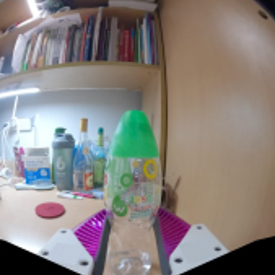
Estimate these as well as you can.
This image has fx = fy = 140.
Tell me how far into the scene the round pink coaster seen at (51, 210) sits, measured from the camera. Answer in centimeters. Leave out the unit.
29.5
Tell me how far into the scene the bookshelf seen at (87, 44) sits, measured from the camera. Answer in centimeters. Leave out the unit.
41.9
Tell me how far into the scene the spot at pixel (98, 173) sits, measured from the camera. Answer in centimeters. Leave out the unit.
52.7
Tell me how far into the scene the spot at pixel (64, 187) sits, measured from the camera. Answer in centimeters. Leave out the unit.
46.7
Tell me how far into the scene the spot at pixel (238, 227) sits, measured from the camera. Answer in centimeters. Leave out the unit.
14.3
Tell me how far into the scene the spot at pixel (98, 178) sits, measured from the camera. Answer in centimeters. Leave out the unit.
52.6
